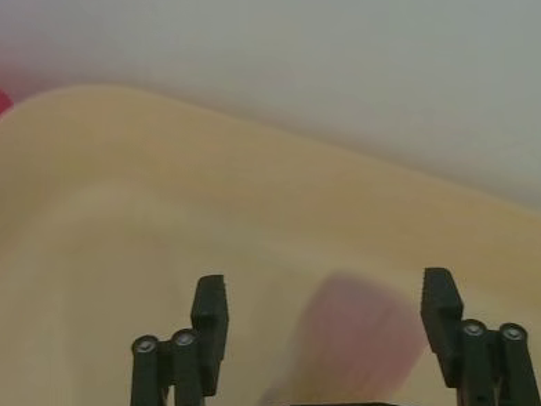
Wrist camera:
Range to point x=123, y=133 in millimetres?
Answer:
297
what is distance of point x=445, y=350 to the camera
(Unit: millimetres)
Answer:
148
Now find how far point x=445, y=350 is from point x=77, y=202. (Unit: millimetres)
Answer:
233
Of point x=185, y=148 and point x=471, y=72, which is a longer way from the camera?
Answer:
point x=185, y=148
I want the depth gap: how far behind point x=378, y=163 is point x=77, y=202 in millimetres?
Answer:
59
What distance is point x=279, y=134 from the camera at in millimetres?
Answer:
260
